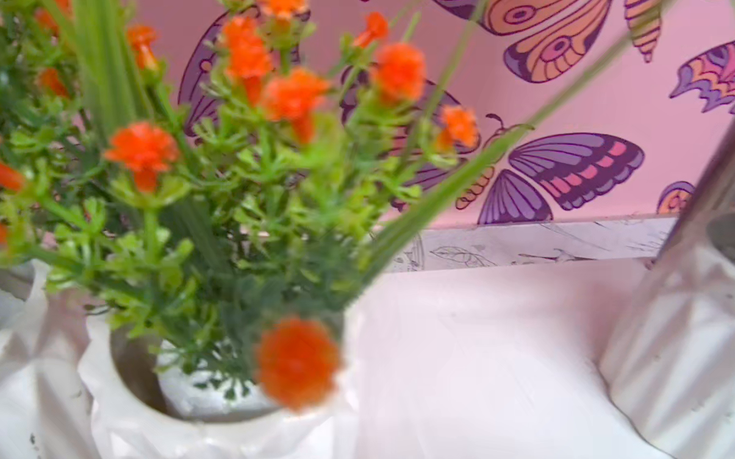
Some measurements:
Kindly provide the distance between the spot at (668, 45) and the spot at (602, 356). I need it in metres. Answer in JSON.
Answer: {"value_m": 0.403}
So how far away from us is the spot at (708, 334) in this picture in metres? Answer in JSON.
Answer: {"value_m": 0.172}
How far is the spot at (36, 451) from where the picture was taken in metres? Answer in JSON.
Answer: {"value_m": 0.110}
Distance, the spot at (708, 334) to the spot at (36, 451) in metres? Answer in JSON.
Answer: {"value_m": 0.241}
What depth does the camera see the spot at (8, 23) at in metres? Answer in JSON.
Answer: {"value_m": 0.079}
How far into the scene is the spot at (705, 102), counting from the camera in metres? Answer in JSON.
Answer: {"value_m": 0.534}
